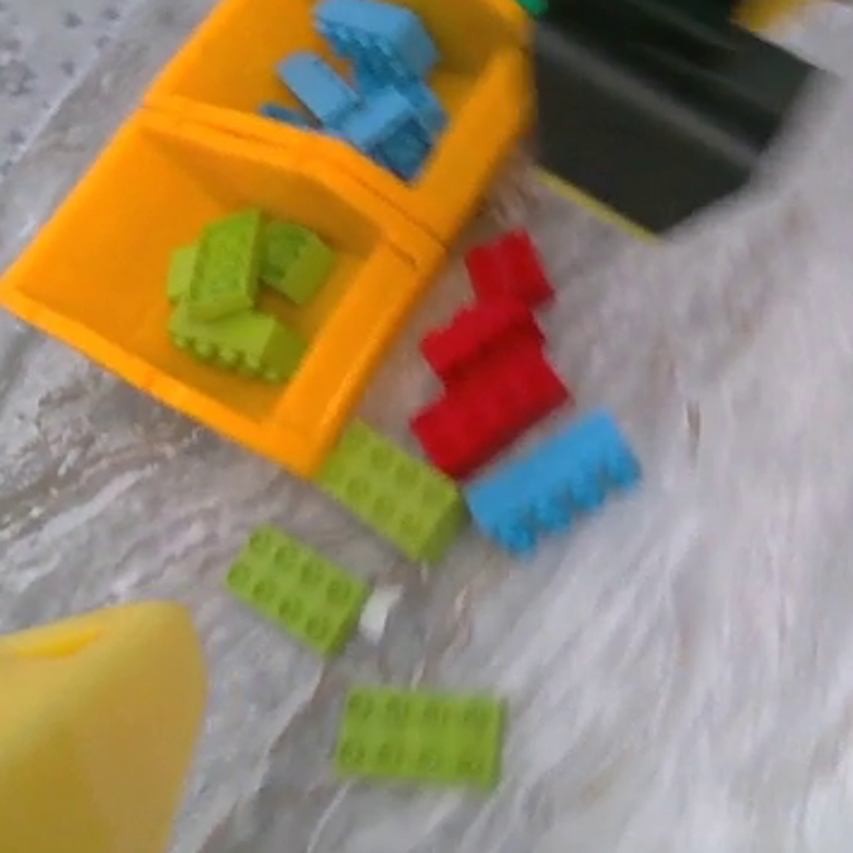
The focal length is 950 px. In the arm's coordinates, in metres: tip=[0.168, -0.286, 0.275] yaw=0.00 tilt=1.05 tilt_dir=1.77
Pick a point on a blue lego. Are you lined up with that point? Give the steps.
Blue lego: at (534, 493)
Spot straight below the gripper: (828, 826)
Offset right in the image ≈ -0.088 m
Offset up in the image ≈ 0.110 m
Image right, in the arm's axes = (cos(yaw), sin(yaw)) = (cos(0.00), sin(0.00)) = (1.000, 0.000)
Image up, in the arm's axes = (-sin(yaw), cos(yaw)) = (0.000, 1.000)
Move = offset right × image right + offset up × image up = -0.088 × (1.000, 0.000) + 0.110 × (0.000, 1.000) = (-0.088, 0.110) m
New position = tip + move = (0.168, -0.286) + (-0.088, 0.110) = (0.080, -0.176) m
Distance to move = √((-0.088)² + 0.110²) = 0.141 m
Lined up (within 0.02 m)? 0.141 ≥ 0.02, so no
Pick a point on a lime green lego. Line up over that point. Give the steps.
Lime green lego: at (289, 582)
Spot straight below the gripper: (828, 826)
Offset right in the image ≈ -0.204 m
Offset up in the image ≈ 0.092 m
Image right, in the arm's axes = (cos(yaw), sin(yaw)) = (cos(0.00), sin(0.00)) = (1.000, 0.000)
Image up, in the arm's axes = (-sin(yaw), cos(yaw)) = (0.000, 1.000)
Move = offset right × image right + offset up × image up = -0.204 × (1.000, 0.000) + 0.092 × (0.000, 1.000) = (-0.204, 0.092) m
New position = tip + move = (0.168, -0.286) + (-0.204, 0.092) = (-0.036, -0.194) m
Distance to move = √((-0.204)² + 0.092²) = 0.224 m
Already lined up (within 0.02 m)? 0.224 ≥ 0.02, so no
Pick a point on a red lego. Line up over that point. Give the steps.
Red lego: at (503, 265)
Spot straight below the gripper: (828, 826)
Offset right in the image ≈ -0.108 m
Offset up in the image ≈ 0.222 m
Image right, in the arm's axes = (cos(yaw), sin(yaw)) = (cos(0.00), sin(0.00)) = (1.000, 0.000)
Image up, in the arm's axes = (-sin(yaw), cos(yaw)) = (0.000, 1.000)
Move = offset right × image right + offset up × image up = -0.108 × (1.000, 0.000) + 0.222 × (0.000, 1.000) = (-0.108, 0.222) m
New position = tip + move = (0.168, -0.286) + (-0.108, 0.222) = (0.060, -0.064) m
Distance to move = √((-0.108)² + 0.222²) = 0.247 m
Already lined up (within 0.02 m)? 0.247 ≥ 0.02, so no
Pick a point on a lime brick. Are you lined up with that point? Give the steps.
Lime brick: at (424, 738)
Spot straight below the gripper: (828, 826)
Offset right in the image ≈ -0.138 m
Offset up in the image ≈ 0.029 m
Image right, in the arm's axes = (cos(yaw), sin(yaw)) = (cos(0.00), sin(0.00)) = (1.000, 0.000)
Image up, in the arm's axes = (-sin(yaw), cos(yaw)) = (0.000, 1.000)
Move = offset right × image right + offset up × image up = -0.138 × (1.000, 0.000) + 0.029 × (0.000, 1.000) = (-0.138, 0.029) m
New position = tip + move = (0.168, -0.286) + (-0.138, 0.029) = (0.030, -0.257) m
Distance to move = √((-0.138)² + 0.029²) = 0.141 m
Lined up (within 0.02 m)? 0.141 ≥ 0.02, so no
